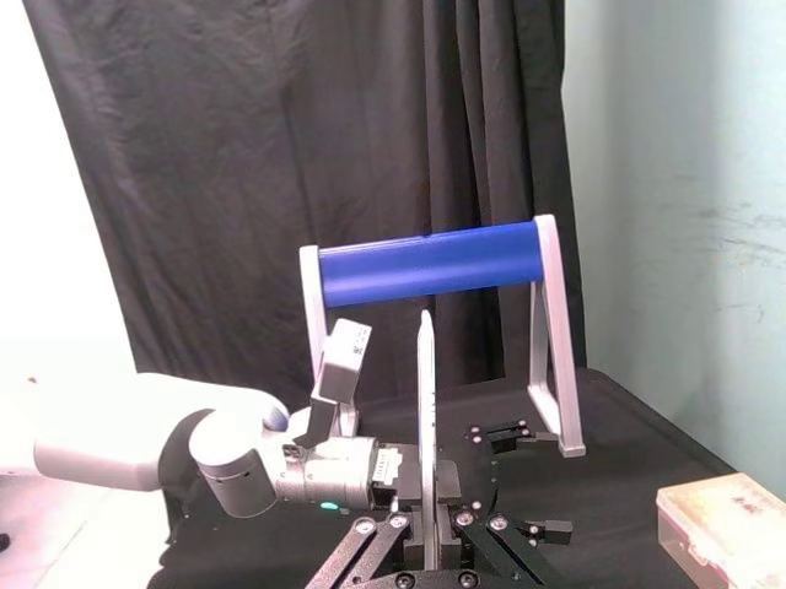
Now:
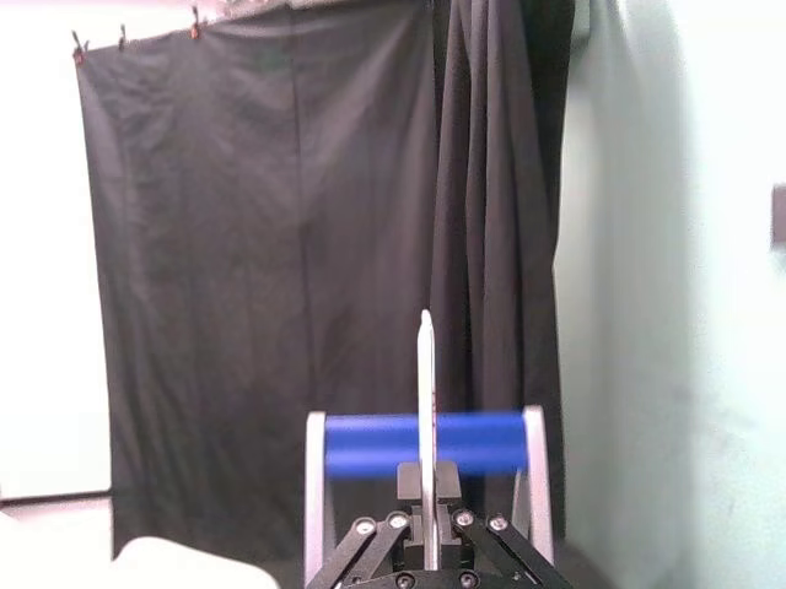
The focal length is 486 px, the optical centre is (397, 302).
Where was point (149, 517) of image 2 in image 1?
hidden
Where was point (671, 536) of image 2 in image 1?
[695, 362]
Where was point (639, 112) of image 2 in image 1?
out of view
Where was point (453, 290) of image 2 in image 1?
[452, 133]
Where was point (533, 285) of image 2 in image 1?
[539, 107]
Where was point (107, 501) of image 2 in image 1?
hidden
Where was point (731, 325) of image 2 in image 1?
[768, 115]
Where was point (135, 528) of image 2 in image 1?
hidden
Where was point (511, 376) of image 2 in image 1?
[521, 211]
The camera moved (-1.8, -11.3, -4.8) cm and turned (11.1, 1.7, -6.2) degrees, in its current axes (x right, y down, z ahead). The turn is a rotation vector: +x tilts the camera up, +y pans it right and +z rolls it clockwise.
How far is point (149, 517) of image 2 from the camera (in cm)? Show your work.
Same point in image 1: hidden, so can't triangulate
Estimated depth ≈ 148.3 cm
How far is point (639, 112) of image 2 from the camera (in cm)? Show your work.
Same point in image 1: out of view, so can't triangulate
Estimated depth ≈ 101.7 cm
